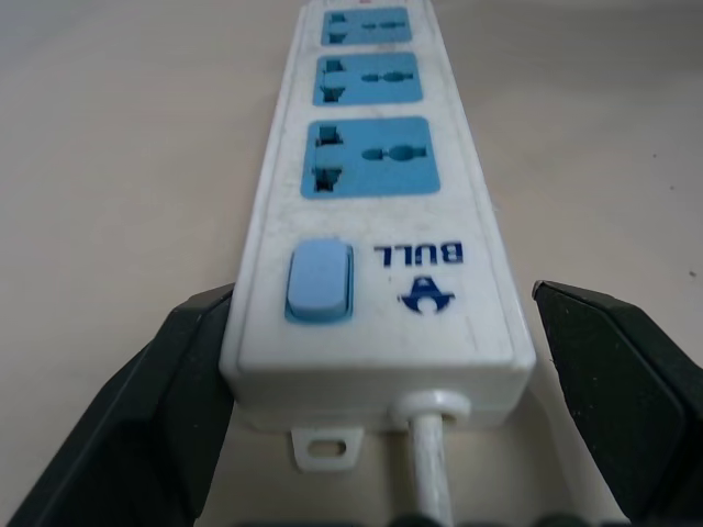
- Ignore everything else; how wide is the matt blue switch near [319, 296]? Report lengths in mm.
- Roughly 12 millimetres.
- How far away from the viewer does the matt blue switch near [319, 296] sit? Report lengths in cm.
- Roughly 7.9 centimetres.
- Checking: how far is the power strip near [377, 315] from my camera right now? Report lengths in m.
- Roughly 0.080 metres.
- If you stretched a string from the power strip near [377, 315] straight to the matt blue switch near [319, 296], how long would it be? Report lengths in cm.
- Roughly 1.1 centimetres.
